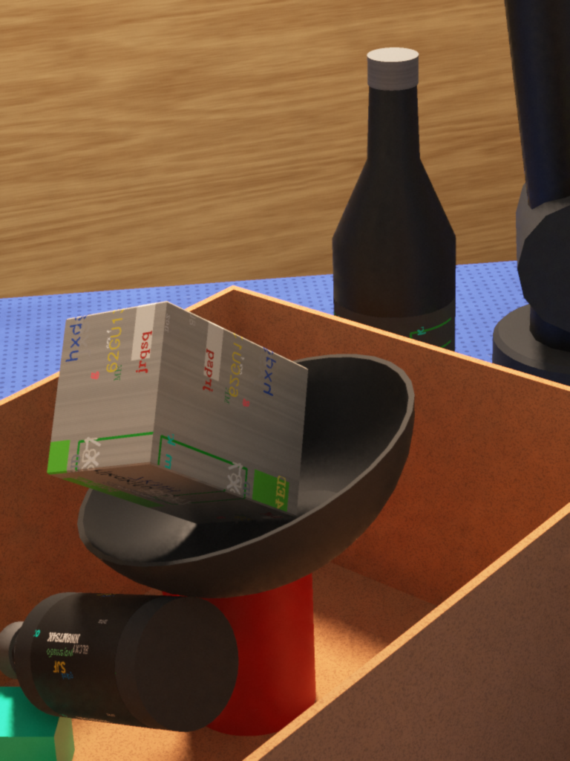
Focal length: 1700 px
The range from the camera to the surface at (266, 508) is 832 millimeters.
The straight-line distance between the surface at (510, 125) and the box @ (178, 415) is 2867 millimeters.
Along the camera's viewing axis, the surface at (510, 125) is 3547 millimeters out.
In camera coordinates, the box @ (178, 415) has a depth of 780 millimeters.
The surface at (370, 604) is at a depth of 1013 millimeters.
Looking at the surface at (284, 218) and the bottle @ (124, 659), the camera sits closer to the bottle @ (124, 659).
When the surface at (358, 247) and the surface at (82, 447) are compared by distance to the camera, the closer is the surface at (82, 447).
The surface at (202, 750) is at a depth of 896 millimeters.
